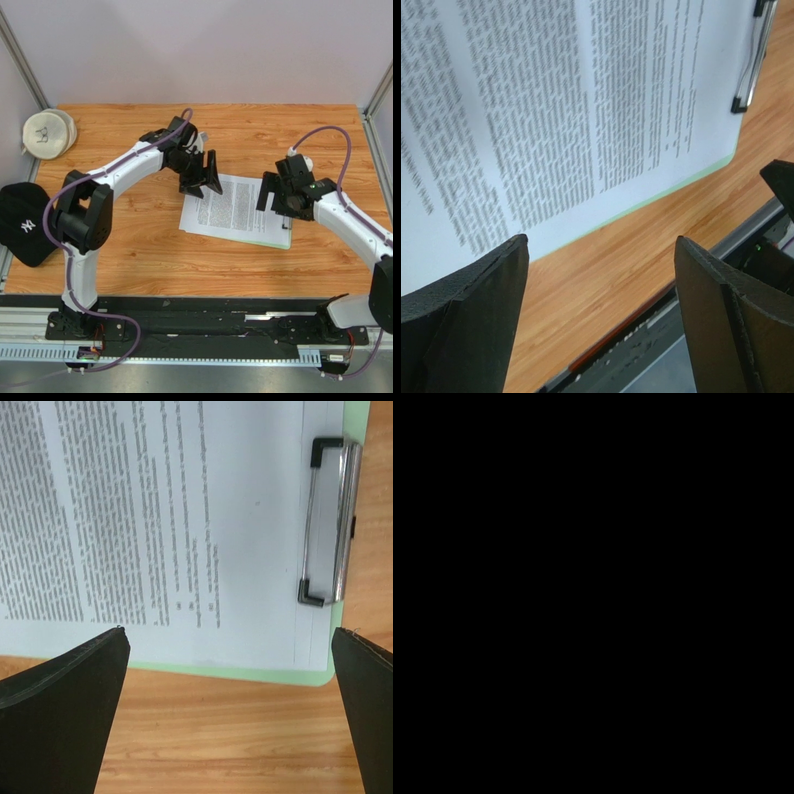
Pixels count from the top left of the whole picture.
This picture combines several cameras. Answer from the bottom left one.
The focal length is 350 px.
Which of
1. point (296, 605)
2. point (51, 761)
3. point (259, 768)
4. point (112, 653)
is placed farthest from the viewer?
point (259, 768)

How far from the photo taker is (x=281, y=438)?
0.618ft

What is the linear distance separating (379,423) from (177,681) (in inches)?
8.20

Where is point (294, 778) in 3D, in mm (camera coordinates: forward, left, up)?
(269, -77, -141)

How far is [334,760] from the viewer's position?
10.02 inches

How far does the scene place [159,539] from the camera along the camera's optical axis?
0.742 feet

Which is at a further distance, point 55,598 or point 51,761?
point 55,598

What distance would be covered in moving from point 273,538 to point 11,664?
0.228 metres

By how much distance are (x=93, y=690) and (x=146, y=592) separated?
0.128m

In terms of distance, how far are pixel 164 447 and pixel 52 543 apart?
0.331 ft

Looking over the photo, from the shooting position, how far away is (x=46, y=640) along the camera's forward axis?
0.276 metres

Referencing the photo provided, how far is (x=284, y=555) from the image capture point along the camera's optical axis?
0.689 feet

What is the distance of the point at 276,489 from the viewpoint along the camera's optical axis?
7.81 inches

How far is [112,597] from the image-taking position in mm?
249

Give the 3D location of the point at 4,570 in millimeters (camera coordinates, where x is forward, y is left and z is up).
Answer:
(262, 135, 19)

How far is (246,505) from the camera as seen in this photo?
20.5 cm

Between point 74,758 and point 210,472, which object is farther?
point 210,472
